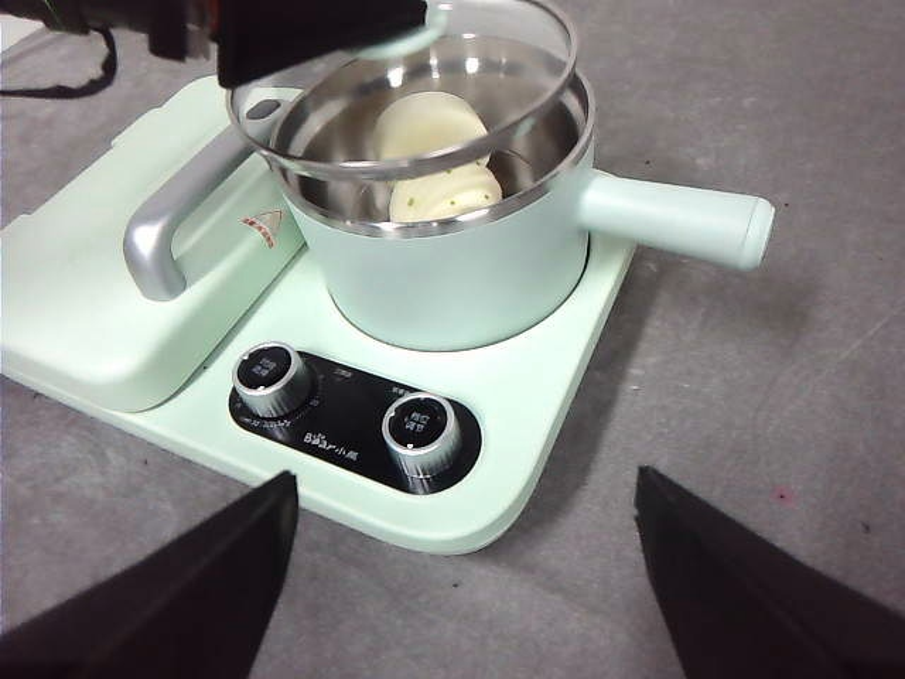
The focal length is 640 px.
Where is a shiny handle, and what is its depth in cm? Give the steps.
Pixel: (717, 227)
Edge pixels: (581, 199), (768, 237)
Size in the image = √((768 - 581)² + (237 - 199)²) = 191 px
True size ≈ 8.0 cm
Depth = focal length × true size / size in the image = 640 × 8.0 / 191 = 26.8 cm
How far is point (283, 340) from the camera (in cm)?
34.6
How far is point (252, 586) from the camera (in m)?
0.101
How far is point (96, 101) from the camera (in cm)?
66.5
